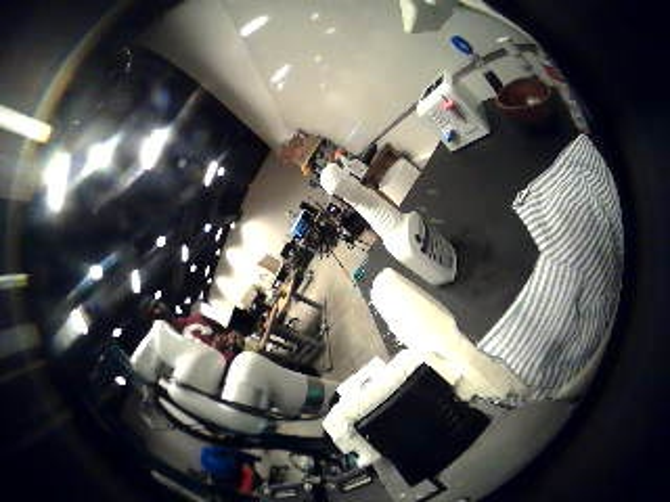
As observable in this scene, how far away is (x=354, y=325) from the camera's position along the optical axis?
65.78 inches

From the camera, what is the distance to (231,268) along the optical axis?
18.903ft

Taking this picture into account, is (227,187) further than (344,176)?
Yes

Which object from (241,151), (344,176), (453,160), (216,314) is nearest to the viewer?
(344,176)

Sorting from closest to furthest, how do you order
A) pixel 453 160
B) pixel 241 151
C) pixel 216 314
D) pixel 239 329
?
pixel 453 160 → pixel 239 329 → pixel 241 151 → pixel 216 314

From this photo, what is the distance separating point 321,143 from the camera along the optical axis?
1.895m

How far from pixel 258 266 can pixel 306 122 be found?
5.402 meters

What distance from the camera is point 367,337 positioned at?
1.388 meters

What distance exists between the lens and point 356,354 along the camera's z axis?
4.445 ft

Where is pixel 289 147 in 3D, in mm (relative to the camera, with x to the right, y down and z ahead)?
(-597, -1369, 1911)

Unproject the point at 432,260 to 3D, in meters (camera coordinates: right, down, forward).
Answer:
(0.154, 0.021, 0.222)

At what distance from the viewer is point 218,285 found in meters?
5.806

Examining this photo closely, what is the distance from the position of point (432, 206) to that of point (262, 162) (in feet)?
21.705

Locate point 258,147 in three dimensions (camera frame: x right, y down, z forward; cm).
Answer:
(-259.0, -344.9, 458.8)

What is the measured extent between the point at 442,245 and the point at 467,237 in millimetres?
77

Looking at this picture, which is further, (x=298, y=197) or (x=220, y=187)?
(x=298, y=197)

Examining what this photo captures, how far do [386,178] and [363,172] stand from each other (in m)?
0.191

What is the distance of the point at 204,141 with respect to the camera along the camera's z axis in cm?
246.8

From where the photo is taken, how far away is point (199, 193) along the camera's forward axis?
129.04 inches

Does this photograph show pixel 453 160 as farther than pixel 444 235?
Yes

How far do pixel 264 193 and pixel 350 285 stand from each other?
5013 millimetres

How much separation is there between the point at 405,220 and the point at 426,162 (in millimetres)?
1231

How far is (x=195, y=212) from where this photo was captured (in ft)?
11.331
